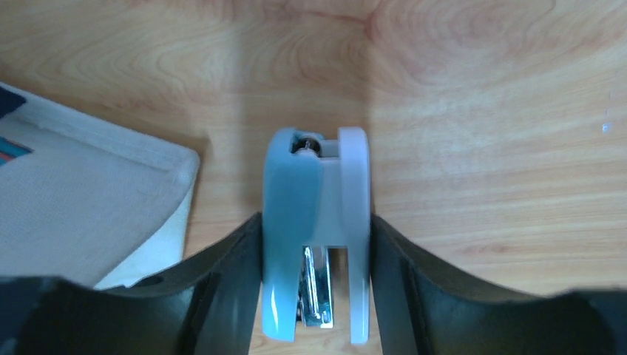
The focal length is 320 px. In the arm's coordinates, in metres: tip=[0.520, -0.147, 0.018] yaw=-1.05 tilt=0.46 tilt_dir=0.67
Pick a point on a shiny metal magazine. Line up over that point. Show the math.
Shiny metal magazine: at (316, 292)
Spot straight below the gripper: (316, 217)
Gap right in the picture ≈ 0.003 m
Gap up in the picture ≈ -0.025 m
Picture right, in the arm's axes = (cos(yaw), sin(yaw)) = (cos(-1.05), sin(-1.05)) = (0.498, -0.867)
Picture up, in the arm's axes = (-sin(yaw), cos(yaw)) = (0.867, 0.498)
Move = gap right · picture right + gap up · picture up = 0.003 · (0.498, -0.867) + (-0.025) · (0.867, 0.498) = (-0.020, -0.015) m
Goal = tip + move = (0.520, -0.147) + (-0.020, -0.015) = (0.500, -0.162) m
Distance to move = √((-0.020)² + (-0.015)²) = 0.025 m
Lined up before the move (within 0.02 m)? 0.025 ≥ 0.02, so no
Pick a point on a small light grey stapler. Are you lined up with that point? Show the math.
Small light grey stapler: at (314, 200)
Spot straight below the gripper: (316, 217)
Gap right in the picture ≈ 0.002 m
Gap up in the picture ≈ 0.021 m
Picture right, in the arm's axes = (cos(yaw), sin(yaw)) = (cos(-1.05), sin(-1.05)) = (0.498, -0.867)
Picture up, in the arm's axes = (-sin(yaw), cos(yaw)) = (0.867, 0.498)
Move = gap right · picture right + gap up · picture up = 0.002 · (0.498, -0.867) + 0.021 · (0.867, 0.498) = (0.019, 0.009) m
Goal = tip + move = (0.520, -0.147) + (0.019, 0.009) = (0.539, -0.138) m
Distance to move = √(0.019² + 0.009²) = 0.021 m
Lined up (within 0.02 m)? 0.021 ≥ 0.02, so no
